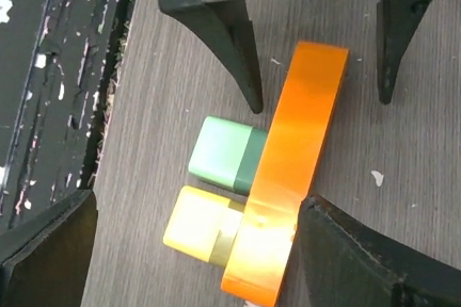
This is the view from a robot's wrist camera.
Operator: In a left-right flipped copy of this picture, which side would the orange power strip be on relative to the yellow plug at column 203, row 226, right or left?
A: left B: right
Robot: A
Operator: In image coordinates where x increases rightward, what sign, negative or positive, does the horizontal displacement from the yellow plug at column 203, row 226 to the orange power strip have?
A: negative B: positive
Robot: B
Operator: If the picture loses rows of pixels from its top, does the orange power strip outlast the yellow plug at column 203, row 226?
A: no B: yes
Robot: A
